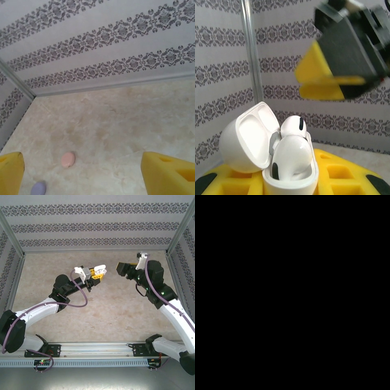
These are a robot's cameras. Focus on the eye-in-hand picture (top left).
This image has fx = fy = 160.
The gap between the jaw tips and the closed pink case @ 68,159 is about 0.441 metres.
